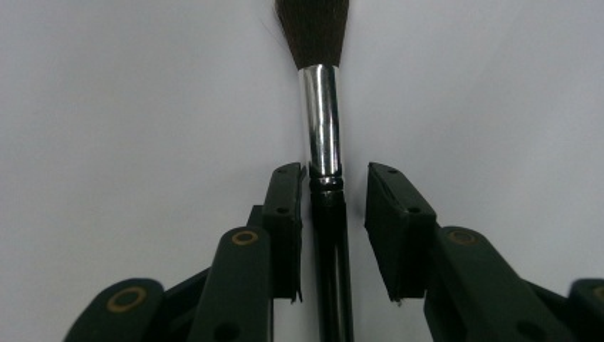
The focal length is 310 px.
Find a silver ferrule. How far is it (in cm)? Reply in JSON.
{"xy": [318, 76], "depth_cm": 9.9}
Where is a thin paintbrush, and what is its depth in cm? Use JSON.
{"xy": [314, 17], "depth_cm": 9.8}
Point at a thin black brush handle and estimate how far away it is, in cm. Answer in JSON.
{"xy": [329, 231], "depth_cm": 9.5}
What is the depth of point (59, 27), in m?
0.109
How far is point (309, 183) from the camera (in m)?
0.095
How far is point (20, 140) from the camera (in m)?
0.109
